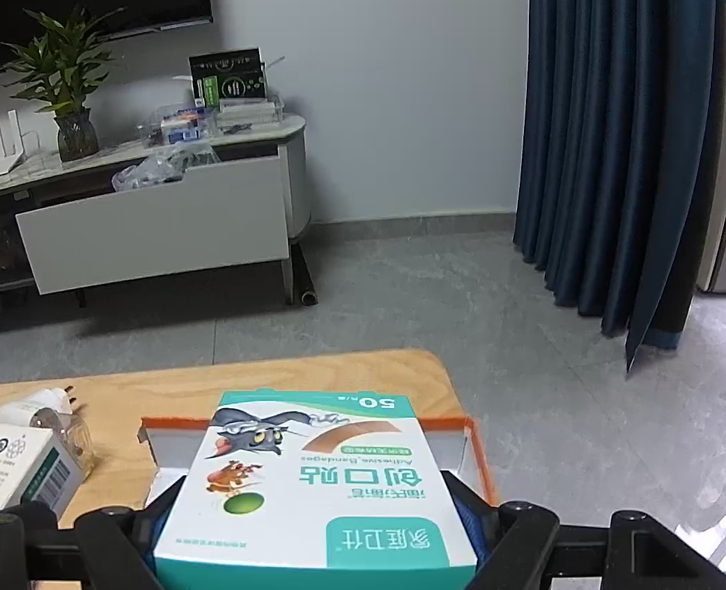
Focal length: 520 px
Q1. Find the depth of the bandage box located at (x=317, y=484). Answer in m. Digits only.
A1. 0.10

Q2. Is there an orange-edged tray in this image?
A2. Yes

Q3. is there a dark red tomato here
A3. No

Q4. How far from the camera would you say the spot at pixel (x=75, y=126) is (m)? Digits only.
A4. 1.13

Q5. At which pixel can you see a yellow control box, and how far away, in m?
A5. Not in this picture

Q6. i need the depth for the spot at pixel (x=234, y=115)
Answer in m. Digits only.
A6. 1.26

